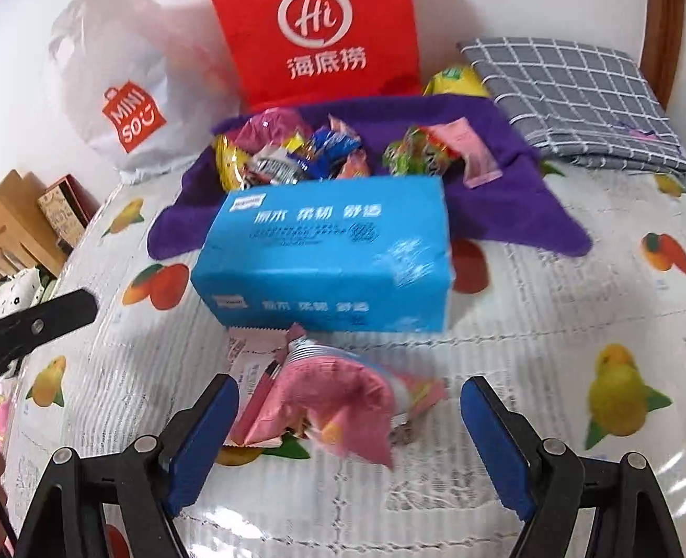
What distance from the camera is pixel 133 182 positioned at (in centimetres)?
41.8

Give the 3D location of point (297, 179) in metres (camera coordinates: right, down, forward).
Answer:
(-0.041, -0.088, 0.275)

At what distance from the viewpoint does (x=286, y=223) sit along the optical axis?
186 millimetres

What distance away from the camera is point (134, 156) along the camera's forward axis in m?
0.371

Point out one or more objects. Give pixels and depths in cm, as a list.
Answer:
- purple towel [511, 210]: 20.8 cm
- blue tissue pack [333, 257]: 16.6 cm
- flat pink packet [474, 155]: 25.5 cm
- white plastic bag [128, 79]: 27.7 cm
- red paper bag [323, 20]: 27.6 cm
- fruit-print tablecloth [578, 314]: 17.7 cm

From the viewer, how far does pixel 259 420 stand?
0.132 m

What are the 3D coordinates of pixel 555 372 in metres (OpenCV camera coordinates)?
(0.128, 0.056, 0.158)

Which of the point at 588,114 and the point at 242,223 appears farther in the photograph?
the point at 588,114

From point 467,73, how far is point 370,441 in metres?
0.431

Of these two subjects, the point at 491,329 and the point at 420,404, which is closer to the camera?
the point at 420,404

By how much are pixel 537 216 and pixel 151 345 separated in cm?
31.5

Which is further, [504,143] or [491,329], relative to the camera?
[504,143]

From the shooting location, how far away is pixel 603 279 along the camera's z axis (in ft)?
0.613

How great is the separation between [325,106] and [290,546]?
0.427m

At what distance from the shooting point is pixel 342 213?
18.2 centimetres

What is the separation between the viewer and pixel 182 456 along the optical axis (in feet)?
0.214

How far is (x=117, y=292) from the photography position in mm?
271

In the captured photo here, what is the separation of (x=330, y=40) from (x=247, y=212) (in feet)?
0.839
